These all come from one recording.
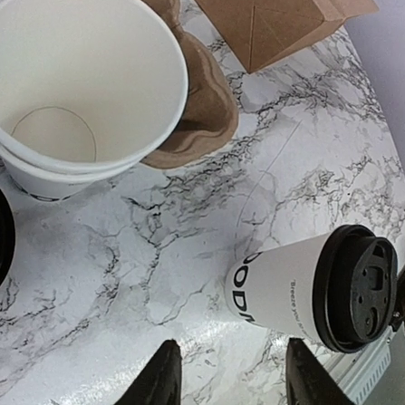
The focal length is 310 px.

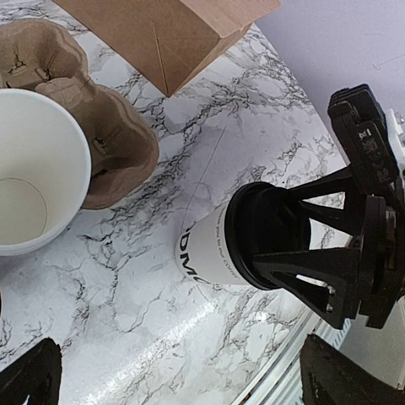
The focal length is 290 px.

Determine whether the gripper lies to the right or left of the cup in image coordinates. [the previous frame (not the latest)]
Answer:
left
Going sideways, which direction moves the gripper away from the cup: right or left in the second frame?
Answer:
right
